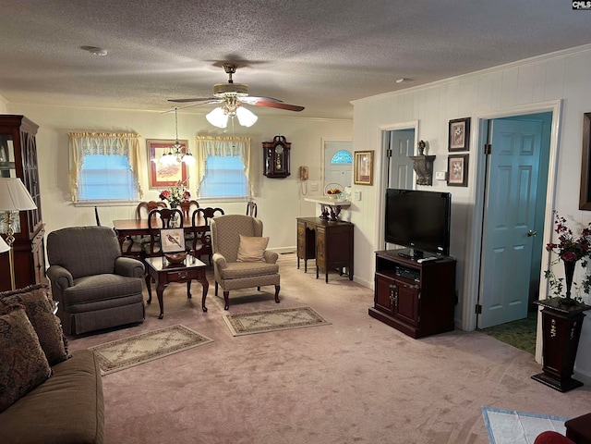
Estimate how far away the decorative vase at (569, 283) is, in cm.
322.1
